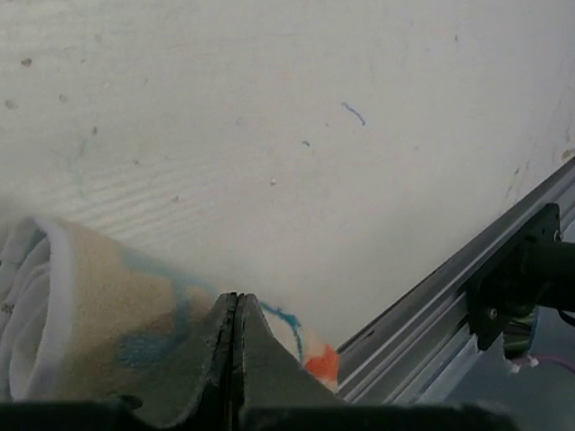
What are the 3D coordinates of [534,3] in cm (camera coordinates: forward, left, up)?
(46.3, -23.3, 20.0)

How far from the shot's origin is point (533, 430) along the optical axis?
55.8 centimetres

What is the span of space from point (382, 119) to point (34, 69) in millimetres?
206

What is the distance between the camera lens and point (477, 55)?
1.282 feet

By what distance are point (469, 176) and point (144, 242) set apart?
292 millimetres

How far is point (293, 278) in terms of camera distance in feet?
0.86

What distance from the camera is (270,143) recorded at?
24.1 cm

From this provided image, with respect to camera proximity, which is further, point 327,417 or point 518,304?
point 518,304

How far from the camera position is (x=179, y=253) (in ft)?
0.68

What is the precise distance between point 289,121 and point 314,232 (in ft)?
0.20

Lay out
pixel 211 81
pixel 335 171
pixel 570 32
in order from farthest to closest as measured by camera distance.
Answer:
pixel 570 32 > pixel 335 171 > pixel 211 81

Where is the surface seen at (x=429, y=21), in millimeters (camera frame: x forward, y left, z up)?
(335, -97, 133)

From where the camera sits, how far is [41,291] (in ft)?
0.40

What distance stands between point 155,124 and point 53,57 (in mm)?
45

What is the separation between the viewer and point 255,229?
239 mm

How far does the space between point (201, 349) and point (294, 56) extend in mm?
187

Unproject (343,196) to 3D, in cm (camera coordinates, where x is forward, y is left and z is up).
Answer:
(28.6, -3.3, 1.1)

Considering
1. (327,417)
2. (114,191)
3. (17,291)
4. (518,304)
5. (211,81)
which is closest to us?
(327,417)

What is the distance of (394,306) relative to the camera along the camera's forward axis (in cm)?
33.5

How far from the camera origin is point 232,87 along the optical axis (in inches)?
8.71

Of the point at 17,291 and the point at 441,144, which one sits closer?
the point at 17,291

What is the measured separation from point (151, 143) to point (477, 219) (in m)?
0.31

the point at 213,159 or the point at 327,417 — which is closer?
the point at 327,417
